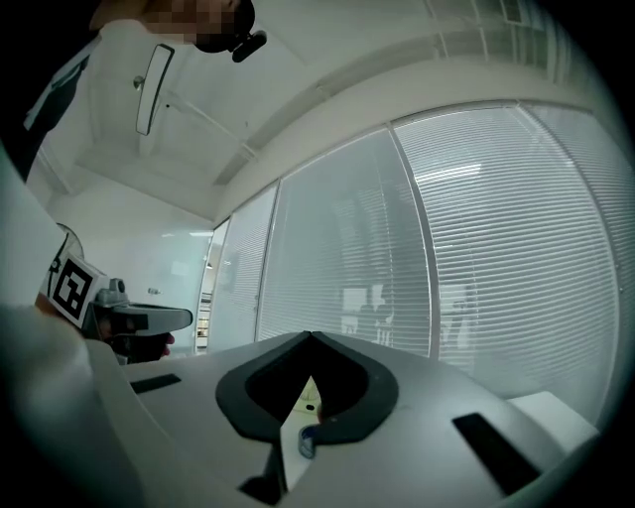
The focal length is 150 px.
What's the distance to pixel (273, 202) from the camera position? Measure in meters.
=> 1.222 m
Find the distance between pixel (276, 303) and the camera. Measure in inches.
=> 35.9 in
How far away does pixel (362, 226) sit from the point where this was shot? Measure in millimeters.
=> 713 mm
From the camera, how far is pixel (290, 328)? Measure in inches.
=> 31.5 in
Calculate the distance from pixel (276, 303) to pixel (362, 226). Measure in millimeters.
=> 689 mm
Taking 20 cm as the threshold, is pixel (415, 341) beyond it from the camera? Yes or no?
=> Yes
